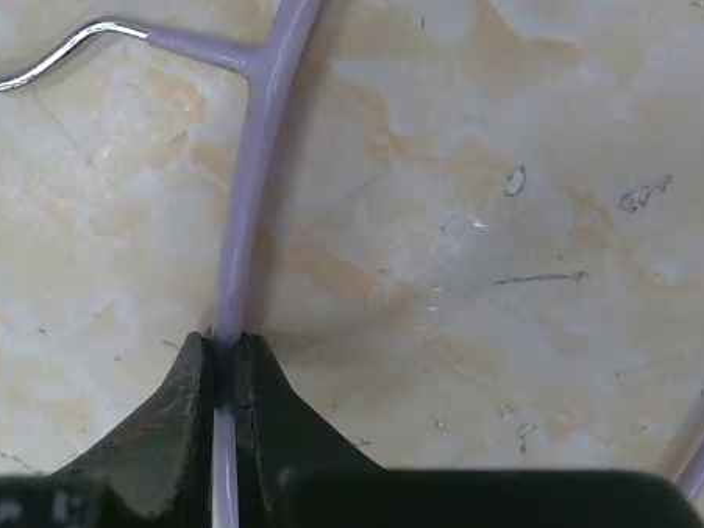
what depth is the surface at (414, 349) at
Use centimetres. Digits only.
15.2

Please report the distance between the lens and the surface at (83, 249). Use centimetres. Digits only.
13.9

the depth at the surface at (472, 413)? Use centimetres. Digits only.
15.9

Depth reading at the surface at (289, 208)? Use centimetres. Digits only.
13.9

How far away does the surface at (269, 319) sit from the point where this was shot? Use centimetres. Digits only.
14.8

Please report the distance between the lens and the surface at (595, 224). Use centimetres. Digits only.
14.5

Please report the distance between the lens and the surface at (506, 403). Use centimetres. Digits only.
15.8

